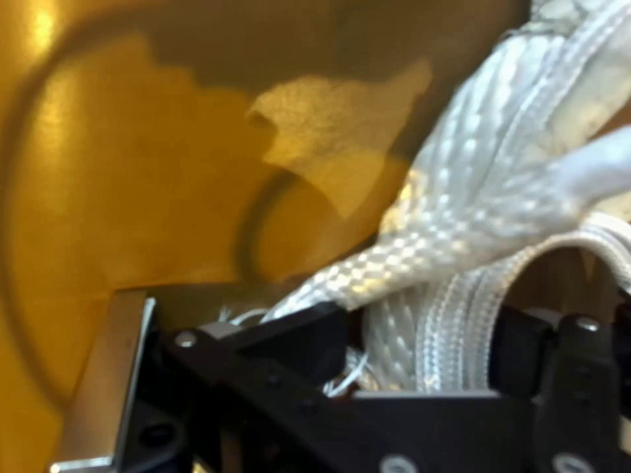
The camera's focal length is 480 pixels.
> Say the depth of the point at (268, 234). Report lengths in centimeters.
15.0 centimeters or so.
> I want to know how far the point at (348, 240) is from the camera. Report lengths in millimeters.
Looks like 157 millimeters.
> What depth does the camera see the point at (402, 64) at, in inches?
5.5 inches.
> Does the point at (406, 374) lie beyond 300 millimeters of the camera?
Nope.
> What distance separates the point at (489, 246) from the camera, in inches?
Maybe 4.9 inches.
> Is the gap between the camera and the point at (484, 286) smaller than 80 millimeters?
Nope.
